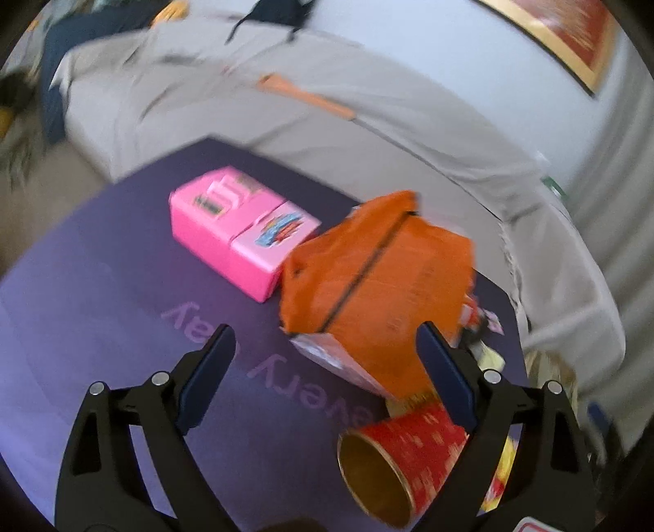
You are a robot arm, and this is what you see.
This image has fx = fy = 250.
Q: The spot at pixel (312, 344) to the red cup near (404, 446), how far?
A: The distance is about 3.0in.
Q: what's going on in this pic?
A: A black two-jaw gripper is over a purple-covered table holding a pink box, an orange zippered pouch and a red cylindrical container on its side, with a covered couch behind.
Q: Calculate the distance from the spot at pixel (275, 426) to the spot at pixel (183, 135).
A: Somewhere around 21.9in.
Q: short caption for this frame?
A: Gripper over cluttered purple table
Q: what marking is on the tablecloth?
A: Pale lettering
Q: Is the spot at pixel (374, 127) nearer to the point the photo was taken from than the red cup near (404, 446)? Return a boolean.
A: False
